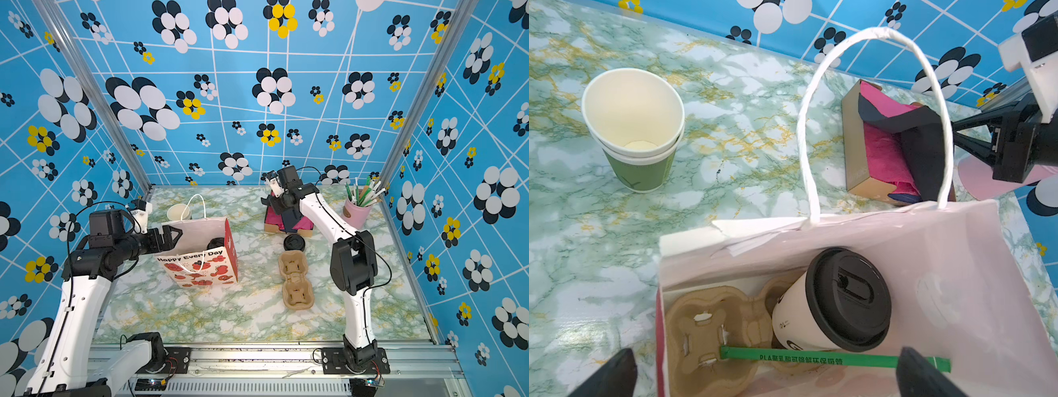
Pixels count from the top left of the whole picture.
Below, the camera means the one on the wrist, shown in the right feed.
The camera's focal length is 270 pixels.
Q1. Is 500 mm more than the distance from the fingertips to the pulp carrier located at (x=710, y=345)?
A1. yes

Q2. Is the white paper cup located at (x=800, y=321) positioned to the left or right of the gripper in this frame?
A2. right

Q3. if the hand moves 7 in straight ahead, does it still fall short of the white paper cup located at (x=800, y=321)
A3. no

